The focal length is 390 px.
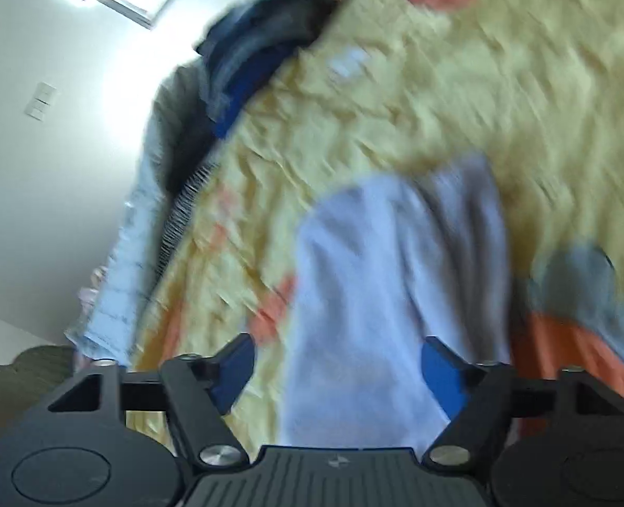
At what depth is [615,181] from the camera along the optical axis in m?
0.142

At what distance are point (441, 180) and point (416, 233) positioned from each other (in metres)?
0.035

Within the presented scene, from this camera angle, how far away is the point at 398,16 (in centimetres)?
36.7

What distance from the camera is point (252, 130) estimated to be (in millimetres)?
498

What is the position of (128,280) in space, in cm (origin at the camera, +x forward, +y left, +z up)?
(86.5, 44.3, -6.4)

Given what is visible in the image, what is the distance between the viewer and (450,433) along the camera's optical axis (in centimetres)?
6.2

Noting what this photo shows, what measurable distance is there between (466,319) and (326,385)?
0.324 ft

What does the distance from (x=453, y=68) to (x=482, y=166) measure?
0.406 ft

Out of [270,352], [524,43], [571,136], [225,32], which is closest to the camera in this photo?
[571,136]

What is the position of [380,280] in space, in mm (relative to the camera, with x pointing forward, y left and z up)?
(219, -39, -15)

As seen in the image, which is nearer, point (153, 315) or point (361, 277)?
point (361, 277)

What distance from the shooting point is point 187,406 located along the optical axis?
7.2cm

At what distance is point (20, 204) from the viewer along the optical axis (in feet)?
5.141

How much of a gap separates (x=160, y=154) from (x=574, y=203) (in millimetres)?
934

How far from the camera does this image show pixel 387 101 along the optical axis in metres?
0.318

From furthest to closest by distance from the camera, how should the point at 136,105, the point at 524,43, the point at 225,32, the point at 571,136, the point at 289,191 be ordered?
the point at 136,105, the point at 225,32, the point at 289,191, the point at 524,43, the point at 571,136

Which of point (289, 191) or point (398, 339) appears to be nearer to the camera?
point (398, 339)

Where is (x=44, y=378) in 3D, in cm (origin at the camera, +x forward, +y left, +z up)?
(143.6, 125.5, -57.6)

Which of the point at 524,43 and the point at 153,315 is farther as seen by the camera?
the point at 153,315

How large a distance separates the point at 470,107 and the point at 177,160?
784 mm

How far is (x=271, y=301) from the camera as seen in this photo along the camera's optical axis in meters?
0.354

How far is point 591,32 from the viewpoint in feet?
0.556

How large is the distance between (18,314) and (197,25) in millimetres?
1814
